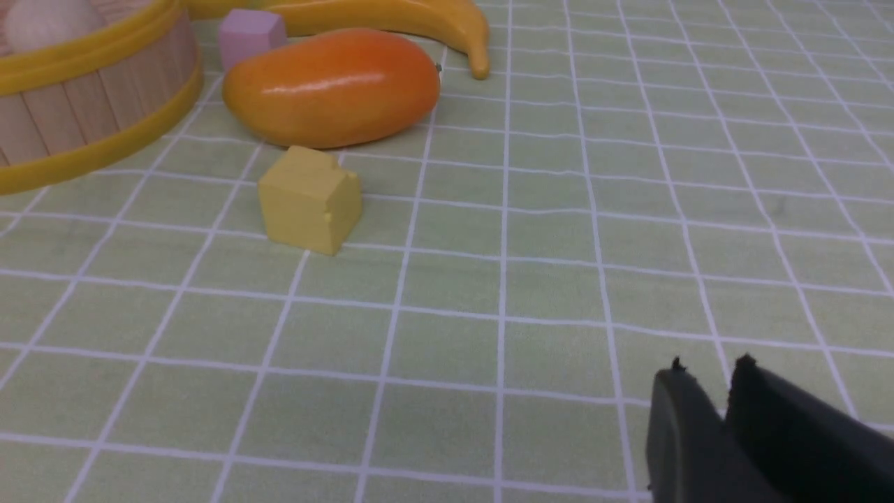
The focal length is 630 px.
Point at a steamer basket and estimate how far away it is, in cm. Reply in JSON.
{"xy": [100, 91], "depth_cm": 32.9}
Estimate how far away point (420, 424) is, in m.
0.250
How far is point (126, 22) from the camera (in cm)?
33.1
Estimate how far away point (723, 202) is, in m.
0.361
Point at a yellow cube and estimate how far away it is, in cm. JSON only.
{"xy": [309, 191], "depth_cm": 29.0}
